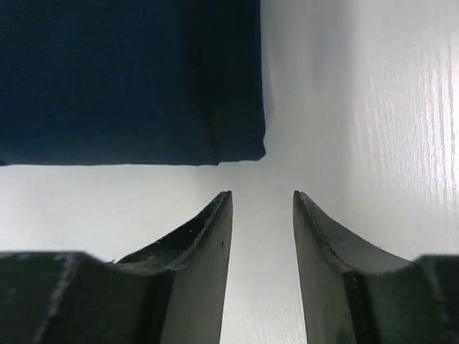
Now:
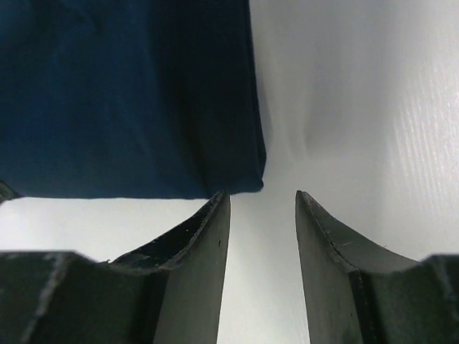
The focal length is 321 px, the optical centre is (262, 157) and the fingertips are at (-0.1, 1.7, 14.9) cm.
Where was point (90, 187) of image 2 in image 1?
[96, 156]
